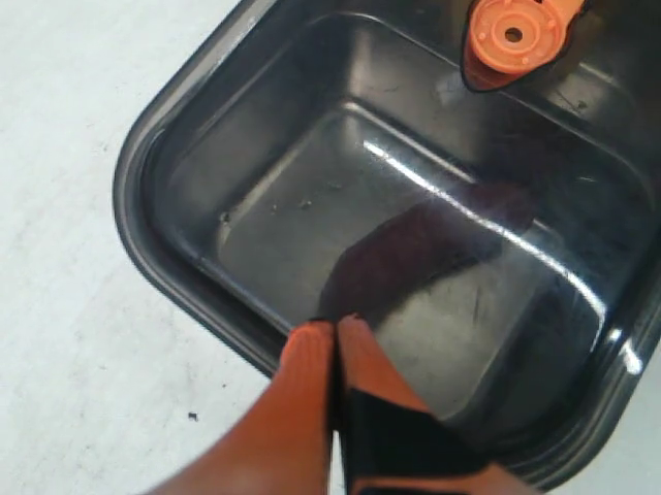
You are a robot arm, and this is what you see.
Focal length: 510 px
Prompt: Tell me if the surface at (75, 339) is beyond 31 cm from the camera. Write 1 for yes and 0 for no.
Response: 0

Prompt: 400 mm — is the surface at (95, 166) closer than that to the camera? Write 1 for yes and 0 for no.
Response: 1

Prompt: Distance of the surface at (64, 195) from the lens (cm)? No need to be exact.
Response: 22 cm

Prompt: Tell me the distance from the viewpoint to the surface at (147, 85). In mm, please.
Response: 244 mm

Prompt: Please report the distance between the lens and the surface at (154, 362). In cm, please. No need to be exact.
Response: 19 cm

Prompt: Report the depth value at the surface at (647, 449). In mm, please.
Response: 183 mm

